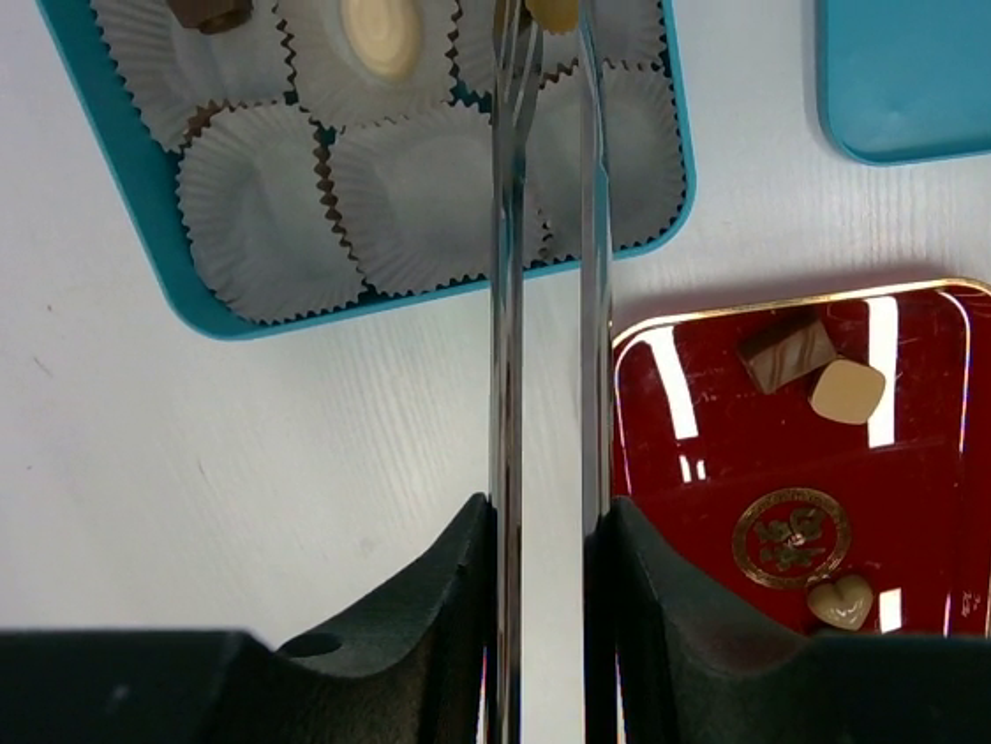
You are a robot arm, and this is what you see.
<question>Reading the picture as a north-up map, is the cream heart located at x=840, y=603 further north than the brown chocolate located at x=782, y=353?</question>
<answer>No</answer>
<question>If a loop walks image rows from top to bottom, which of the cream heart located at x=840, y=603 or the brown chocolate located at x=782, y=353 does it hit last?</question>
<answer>The cream heart</answer>
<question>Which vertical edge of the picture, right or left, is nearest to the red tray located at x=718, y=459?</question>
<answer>Right</answer>
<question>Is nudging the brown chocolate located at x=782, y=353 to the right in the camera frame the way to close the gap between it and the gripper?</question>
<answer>No</answer>
